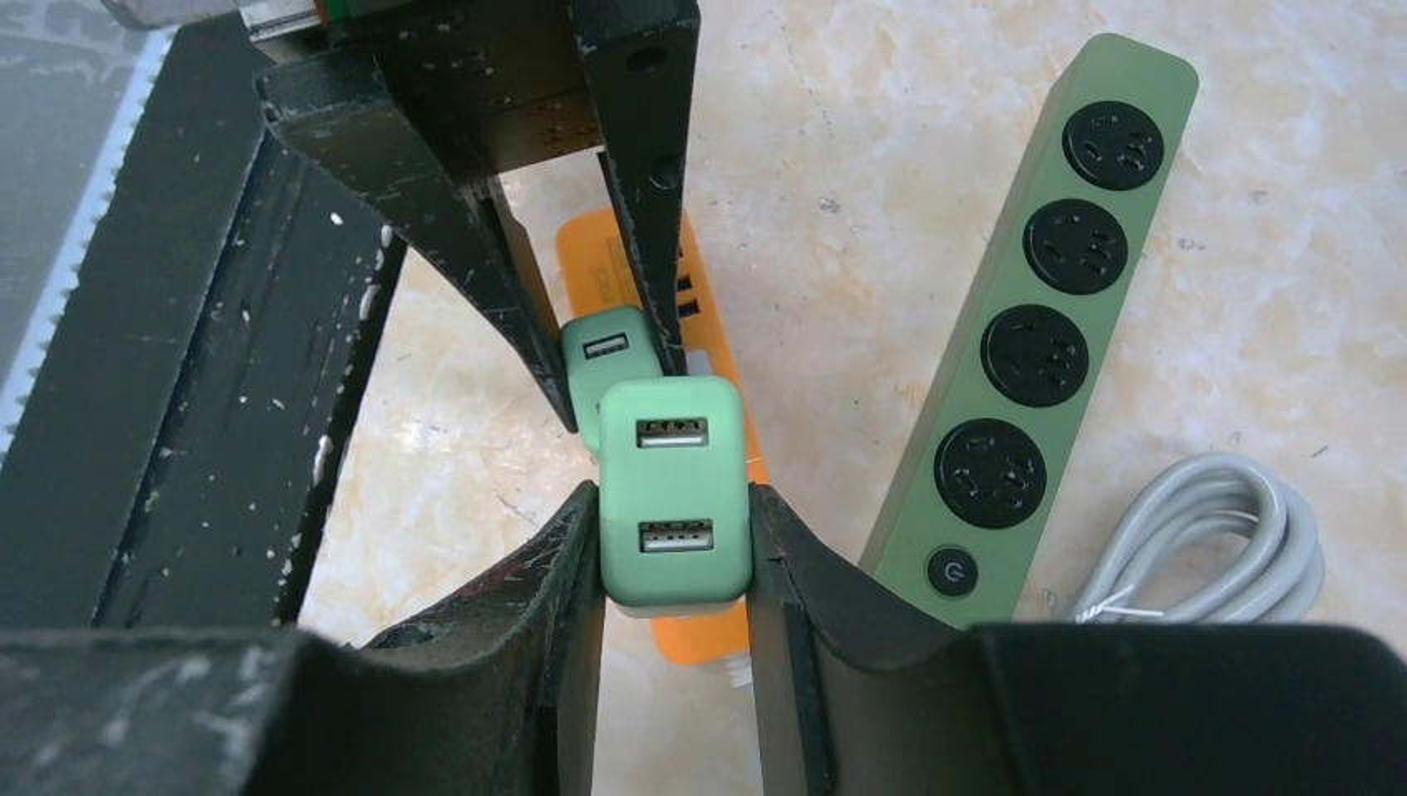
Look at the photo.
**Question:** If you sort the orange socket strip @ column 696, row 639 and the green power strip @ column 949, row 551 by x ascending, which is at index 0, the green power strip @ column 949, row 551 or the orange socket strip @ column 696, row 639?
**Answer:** the orange socket strip

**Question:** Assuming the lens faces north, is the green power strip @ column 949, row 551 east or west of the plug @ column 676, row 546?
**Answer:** east

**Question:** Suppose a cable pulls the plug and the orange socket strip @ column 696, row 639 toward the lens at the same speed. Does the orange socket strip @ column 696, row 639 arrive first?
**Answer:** no

